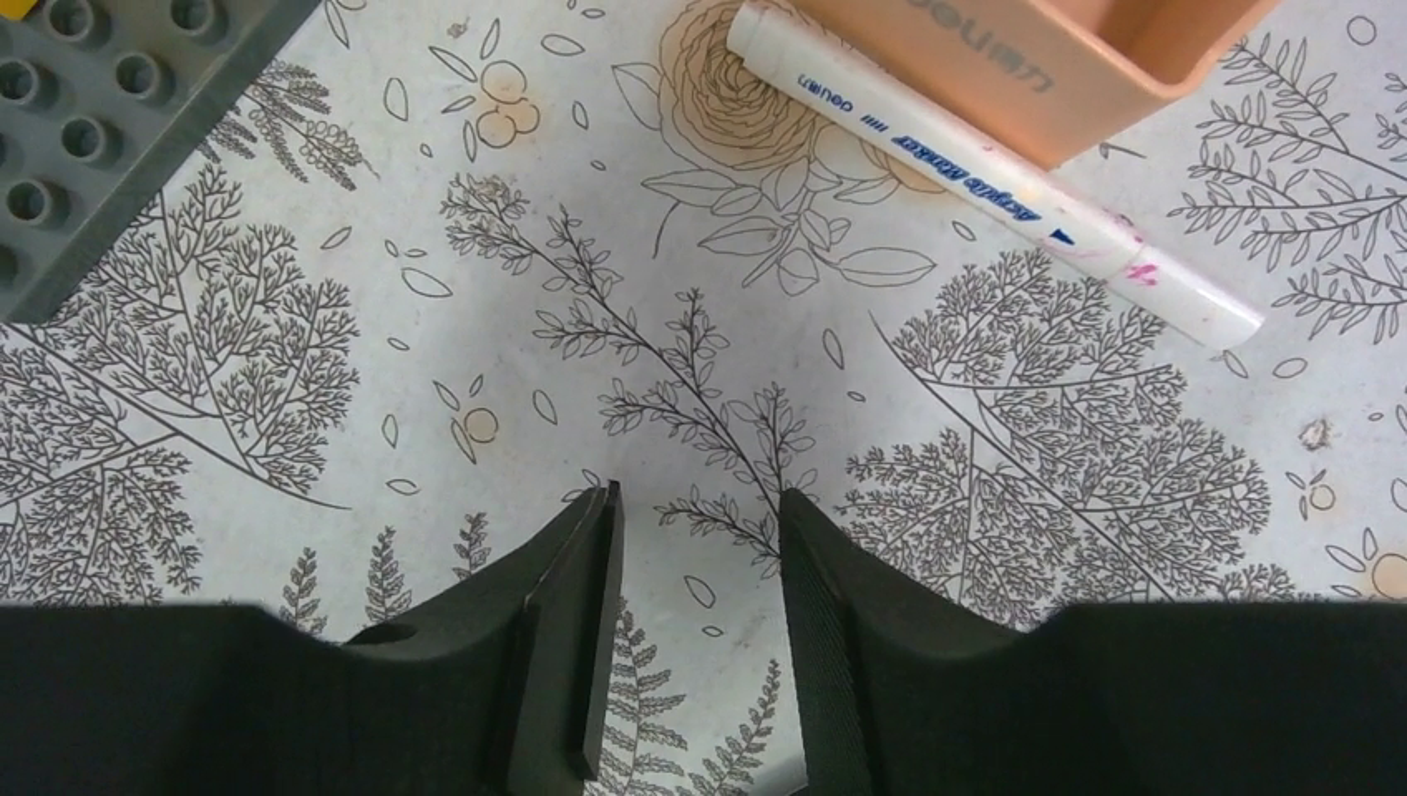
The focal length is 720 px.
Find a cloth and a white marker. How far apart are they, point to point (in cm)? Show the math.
Cloth: at (498, 332), depth ~ 15.1 cm
White marker: at (996, 174), depth ~ 14.1 cm
Difference in the image plane ~ 10.6 cm
Depth difference = 15.1 - 14.1 = 1.0 cm
Straight-line distance = sqrt(difference in the image plane**2 + depth difference**2) = sqrt(10.6**2 + 1.0**2) = 10.6 cm
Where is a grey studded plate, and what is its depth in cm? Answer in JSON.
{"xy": [100, 116], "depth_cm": 13.8}
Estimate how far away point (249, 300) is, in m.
0.150
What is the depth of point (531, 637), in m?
0.074
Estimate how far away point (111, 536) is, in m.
0.151
